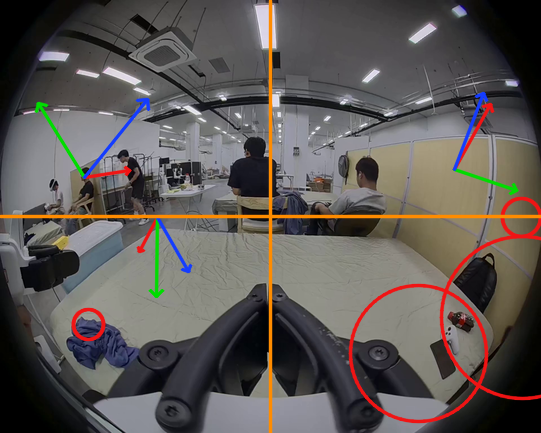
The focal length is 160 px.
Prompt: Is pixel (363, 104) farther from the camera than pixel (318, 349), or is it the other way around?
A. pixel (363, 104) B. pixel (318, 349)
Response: A

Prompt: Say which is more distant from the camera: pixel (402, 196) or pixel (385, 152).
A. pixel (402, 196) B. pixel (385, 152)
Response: B

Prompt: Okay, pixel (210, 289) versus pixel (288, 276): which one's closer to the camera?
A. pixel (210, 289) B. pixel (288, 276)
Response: A

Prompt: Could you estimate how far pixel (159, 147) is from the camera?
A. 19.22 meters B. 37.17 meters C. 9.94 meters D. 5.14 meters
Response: D

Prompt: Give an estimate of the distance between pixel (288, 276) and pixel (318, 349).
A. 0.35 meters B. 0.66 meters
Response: B

